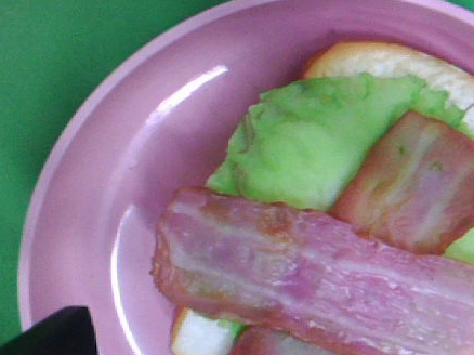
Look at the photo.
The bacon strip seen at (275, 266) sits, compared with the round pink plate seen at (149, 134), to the right in the photo.
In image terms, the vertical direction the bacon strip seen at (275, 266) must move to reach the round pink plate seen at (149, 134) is up.
